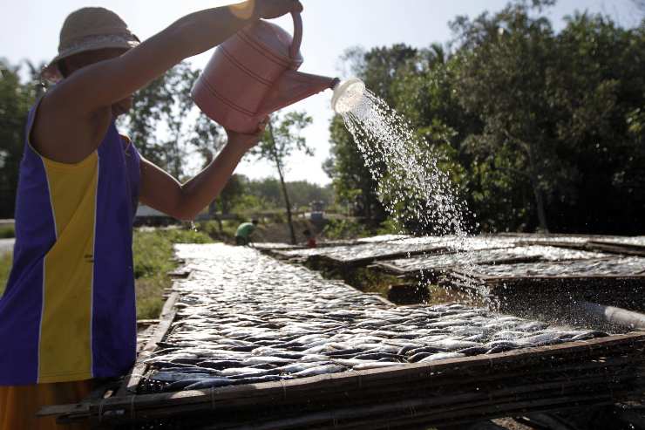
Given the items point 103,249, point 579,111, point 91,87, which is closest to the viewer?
point 91,87

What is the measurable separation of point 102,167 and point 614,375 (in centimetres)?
245

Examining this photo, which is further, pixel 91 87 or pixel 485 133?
pixel 485 133

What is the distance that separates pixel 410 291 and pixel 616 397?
4826 millimetres

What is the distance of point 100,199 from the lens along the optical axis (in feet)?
6.27

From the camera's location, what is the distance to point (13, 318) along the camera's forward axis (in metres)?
1.82

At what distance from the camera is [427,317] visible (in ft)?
12.1

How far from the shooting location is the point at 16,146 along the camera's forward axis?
149 ft

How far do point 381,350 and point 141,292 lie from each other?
1010 cm

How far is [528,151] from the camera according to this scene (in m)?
21.9

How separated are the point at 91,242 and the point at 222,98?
3.47 feet

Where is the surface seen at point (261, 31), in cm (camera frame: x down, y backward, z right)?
(-92, -257, -31)

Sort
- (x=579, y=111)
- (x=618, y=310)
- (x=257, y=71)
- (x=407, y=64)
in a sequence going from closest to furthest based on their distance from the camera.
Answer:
(x=257, y=71), (x=618, y=310), (x=579, y=111), (x=407, y=64)

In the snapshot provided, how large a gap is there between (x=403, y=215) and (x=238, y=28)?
17.8 meters

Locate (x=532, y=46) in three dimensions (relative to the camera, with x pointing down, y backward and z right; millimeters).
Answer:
(-6822, -20672, 8501)

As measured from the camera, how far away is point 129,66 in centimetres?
162

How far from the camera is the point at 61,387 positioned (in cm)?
193

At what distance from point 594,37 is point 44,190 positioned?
2841 cm

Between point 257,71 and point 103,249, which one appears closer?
point 103,249

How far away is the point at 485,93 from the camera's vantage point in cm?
2223

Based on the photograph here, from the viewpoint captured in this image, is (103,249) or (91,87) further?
(103,249)

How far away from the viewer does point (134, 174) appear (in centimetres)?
225

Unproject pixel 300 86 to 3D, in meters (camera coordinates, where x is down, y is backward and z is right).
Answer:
(-0.65, -2.61, -0.11)
